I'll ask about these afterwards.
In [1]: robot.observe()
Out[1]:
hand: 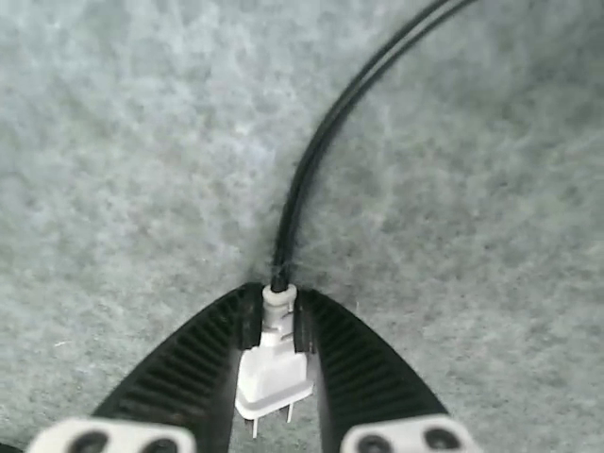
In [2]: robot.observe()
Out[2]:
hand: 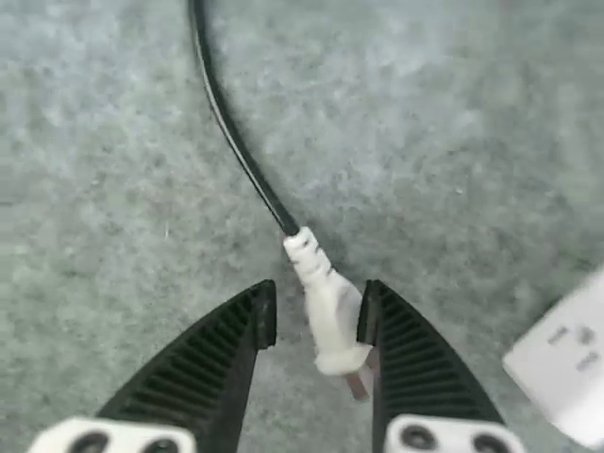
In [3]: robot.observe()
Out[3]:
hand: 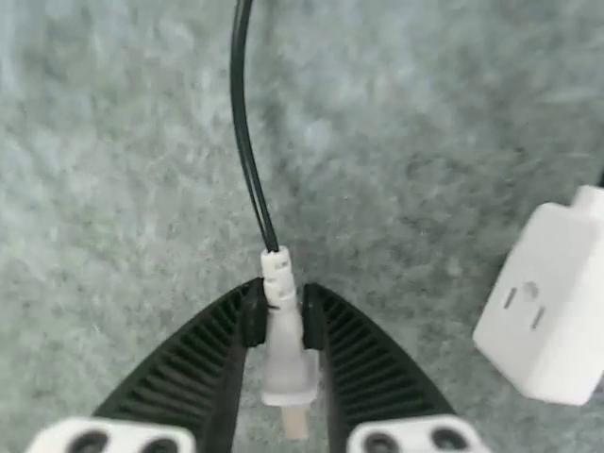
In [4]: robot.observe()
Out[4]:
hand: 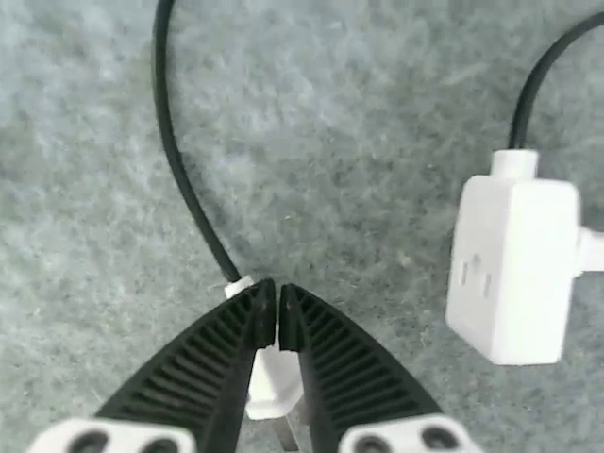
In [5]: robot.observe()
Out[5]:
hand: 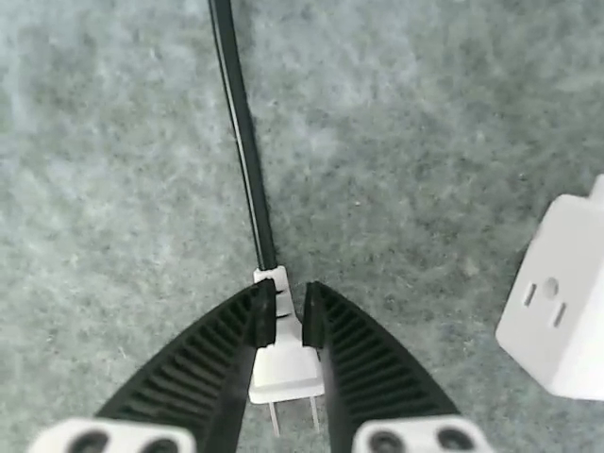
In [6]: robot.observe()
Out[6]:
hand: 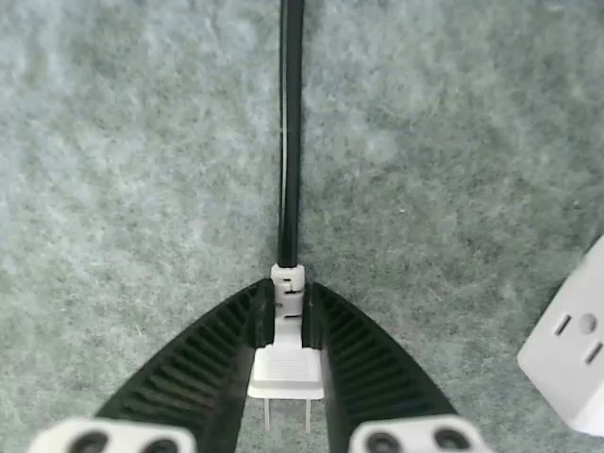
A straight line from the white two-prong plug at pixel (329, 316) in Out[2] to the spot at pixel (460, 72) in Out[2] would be 76 millimetres long.
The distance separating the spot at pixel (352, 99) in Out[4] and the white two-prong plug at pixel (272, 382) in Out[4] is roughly 87 millimetres.
